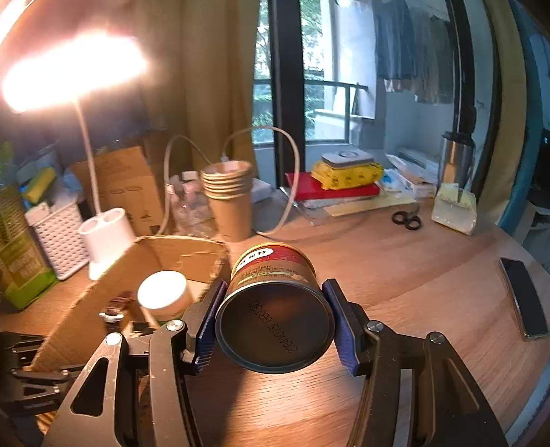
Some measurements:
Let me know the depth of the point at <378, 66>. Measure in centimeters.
119.3 cm
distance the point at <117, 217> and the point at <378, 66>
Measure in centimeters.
179.0 cm
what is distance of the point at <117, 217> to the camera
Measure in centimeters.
29.3 cm
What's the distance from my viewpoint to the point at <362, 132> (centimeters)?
194.6 cm
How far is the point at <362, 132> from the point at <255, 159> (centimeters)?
190.4 cm
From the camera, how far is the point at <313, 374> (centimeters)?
16.1 cm
